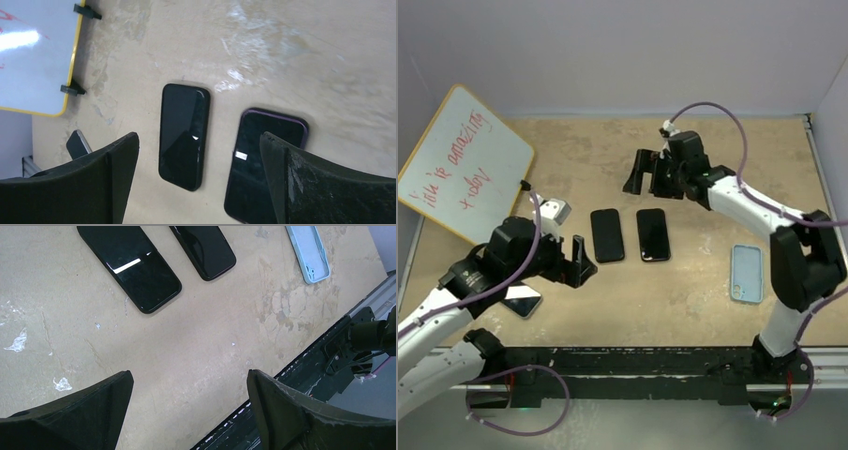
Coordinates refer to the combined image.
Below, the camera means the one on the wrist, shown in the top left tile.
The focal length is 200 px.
Moving forward 110 mm along where it's aimed, does the hand stay short of the whiteboard near (32, 61)? Format: JSON
=> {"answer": true}
is the gripper right of the whiteboard near (32, 61)
Format: JSON
=> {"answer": true}
